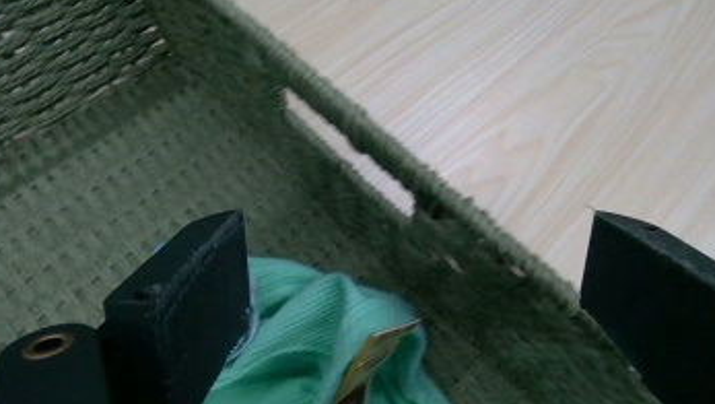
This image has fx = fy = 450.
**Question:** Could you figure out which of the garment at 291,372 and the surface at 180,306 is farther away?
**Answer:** the garment at 291,372

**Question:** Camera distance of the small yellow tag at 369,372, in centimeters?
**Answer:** 18.1 centimeters

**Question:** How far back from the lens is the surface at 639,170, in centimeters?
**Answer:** 27.9 centimeters

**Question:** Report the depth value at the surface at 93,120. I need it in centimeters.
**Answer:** 29.8 centimeters

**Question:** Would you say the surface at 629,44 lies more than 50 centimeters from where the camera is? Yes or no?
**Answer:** no

